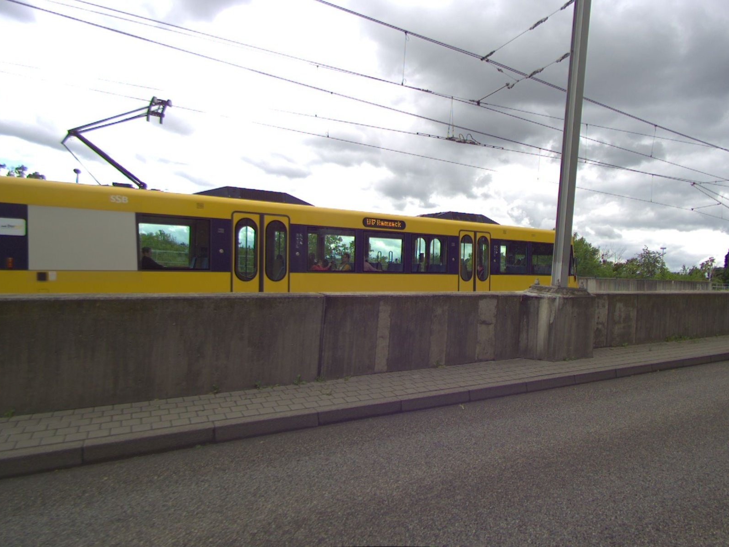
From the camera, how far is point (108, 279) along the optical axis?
31.7ft

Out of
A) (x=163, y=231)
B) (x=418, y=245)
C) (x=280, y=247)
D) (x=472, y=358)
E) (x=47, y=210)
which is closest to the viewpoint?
(x=472, y=358)

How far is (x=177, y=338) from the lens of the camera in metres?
4.91

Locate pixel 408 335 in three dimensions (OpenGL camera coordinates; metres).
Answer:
(0.63, -0.84, -6.35)

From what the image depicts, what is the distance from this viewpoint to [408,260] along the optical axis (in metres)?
14.6

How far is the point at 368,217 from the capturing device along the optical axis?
42.1 ft

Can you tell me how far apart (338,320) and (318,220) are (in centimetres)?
659

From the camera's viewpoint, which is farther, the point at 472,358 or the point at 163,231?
the point at 163,231

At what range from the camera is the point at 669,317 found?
9723mm

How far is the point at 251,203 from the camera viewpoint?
11.1 m

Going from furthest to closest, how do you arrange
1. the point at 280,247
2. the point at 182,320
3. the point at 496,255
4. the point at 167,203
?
1. the point at 496,255
2. the point at 280,247
3. the point at 167,203
4. the point at 182,320

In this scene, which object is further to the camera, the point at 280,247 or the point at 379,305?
the point at 280,247

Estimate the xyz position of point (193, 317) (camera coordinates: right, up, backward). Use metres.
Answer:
(-1.85, -0.46, -5.00)

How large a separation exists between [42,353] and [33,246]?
20.0 ft

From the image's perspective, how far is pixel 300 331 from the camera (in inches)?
219

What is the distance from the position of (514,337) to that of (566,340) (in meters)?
0.93

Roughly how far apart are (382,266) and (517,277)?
5.89 meters

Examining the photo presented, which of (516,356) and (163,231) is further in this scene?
(163,231)

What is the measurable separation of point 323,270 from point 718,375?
28.7ft

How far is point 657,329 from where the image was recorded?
9.47 metres

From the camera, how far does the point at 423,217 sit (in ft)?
45.5

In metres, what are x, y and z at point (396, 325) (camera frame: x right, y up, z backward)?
(0.44, -0.69, -6.20)

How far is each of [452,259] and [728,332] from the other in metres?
8.54
